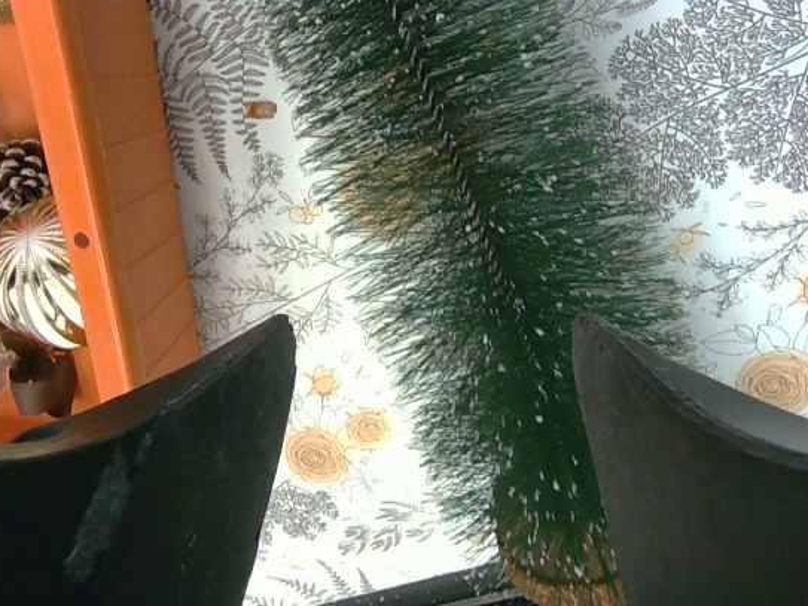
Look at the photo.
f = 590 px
Which way should I jog the tool to line it up with the orange tub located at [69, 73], left or right?
(A) right
(B) left
-> (B)
How far in front of the end effector tip, along its axis, is the orange tub?
(A) 8.4 centimeters
(B) 1.3 centimeters
(C) 4.5 centimeters
(D) 2.4 centimeters
-> (A)
